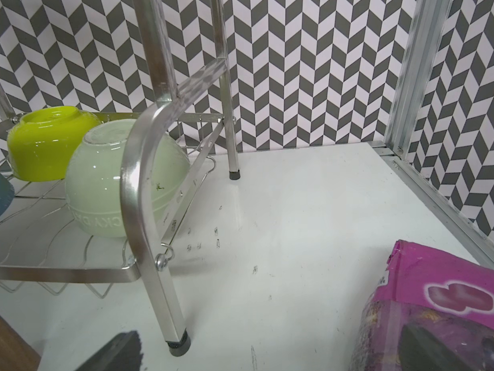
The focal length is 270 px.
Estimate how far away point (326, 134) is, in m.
0.495
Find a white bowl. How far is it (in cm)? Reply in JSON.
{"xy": [96, 159], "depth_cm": 20.8}
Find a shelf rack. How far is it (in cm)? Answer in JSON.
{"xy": [147, 232], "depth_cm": 14.6}
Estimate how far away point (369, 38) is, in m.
0.419
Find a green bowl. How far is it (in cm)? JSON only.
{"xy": [48, 132], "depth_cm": 28.7}
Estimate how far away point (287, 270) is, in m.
0.262
